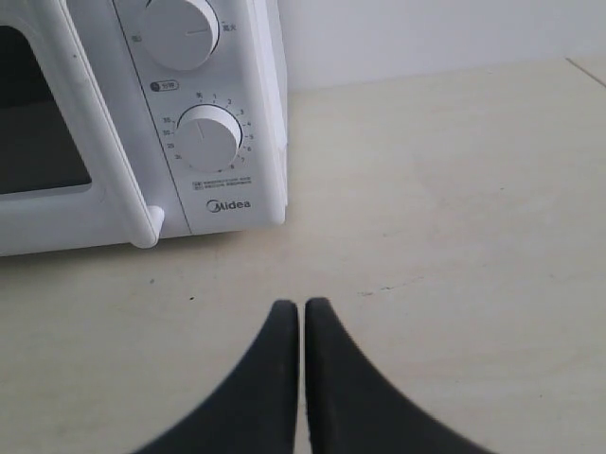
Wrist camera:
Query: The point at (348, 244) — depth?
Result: 39.6 centimeters
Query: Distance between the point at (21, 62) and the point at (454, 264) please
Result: 33.6 centimeters
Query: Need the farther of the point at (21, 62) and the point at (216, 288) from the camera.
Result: the point at (216, 288)
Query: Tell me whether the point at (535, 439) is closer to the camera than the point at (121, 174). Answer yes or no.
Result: yes
